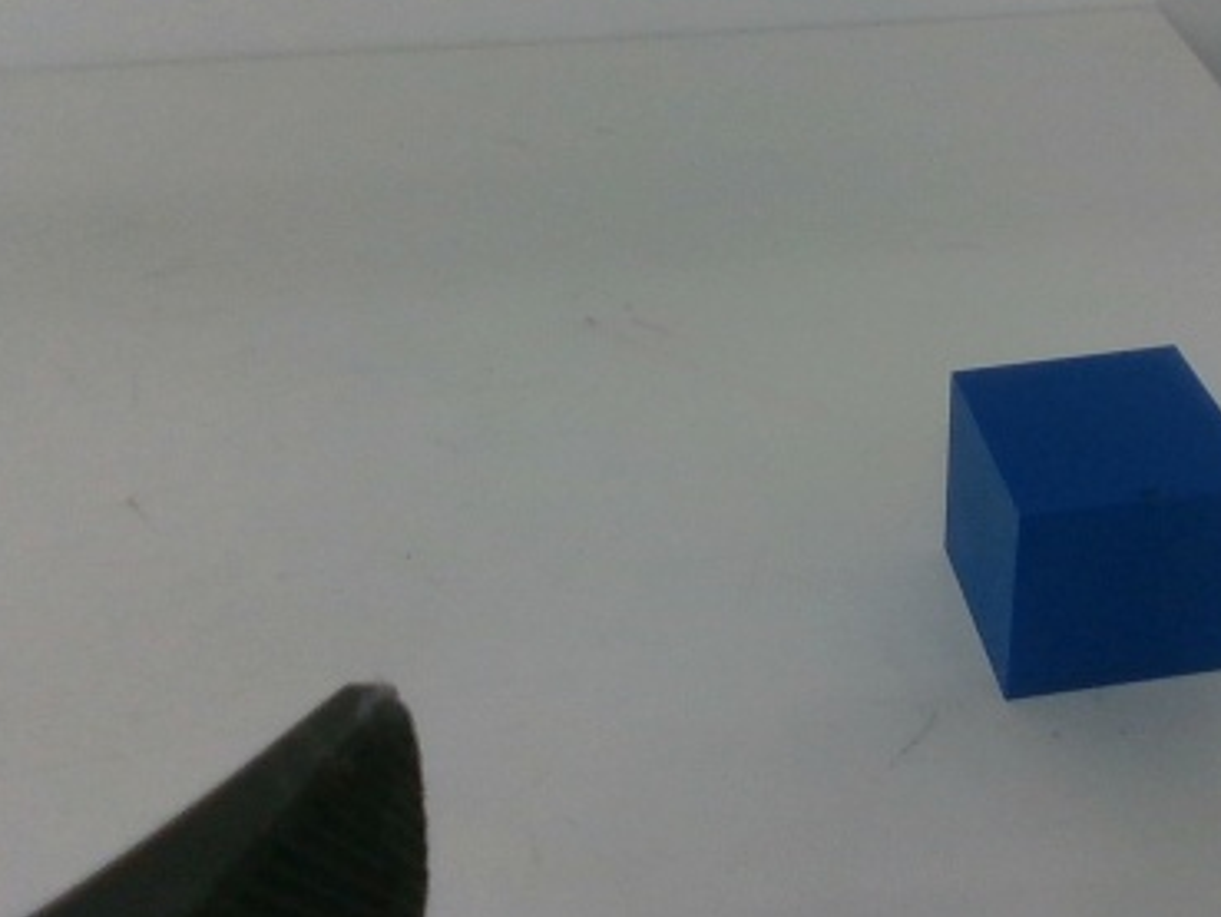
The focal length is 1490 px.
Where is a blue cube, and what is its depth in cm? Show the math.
Pixel: (1110, 481)
Edges: (1089, 355), (1127, 681)
Size in the image = √((1127 − 1089)² + (681 − 355)²) = 328 px
True size ≈ 6.9 cm
Distance = focal length × true size ÷ size in the image = 1490 × 6.9 ÷ 328 = 31.3 cm
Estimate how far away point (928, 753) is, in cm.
30.2
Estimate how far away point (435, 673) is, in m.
0.32
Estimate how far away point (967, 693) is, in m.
0.31
